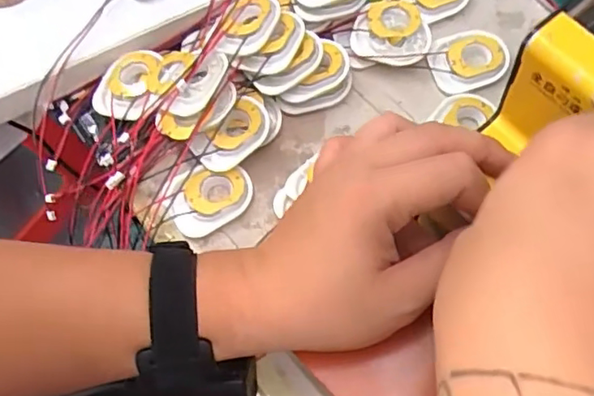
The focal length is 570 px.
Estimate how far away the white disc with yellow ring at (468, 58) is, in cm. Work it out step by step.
Endpoints: (431, 73), (507, 48)
Real size ≈ 6.0 cm
Size in pixels = √((507 - 431)² + (73 - 48)²) = 80 px
Depth = focal length · real size / size in pixels = 570 · 6.0 / 80 = 42.8 cm
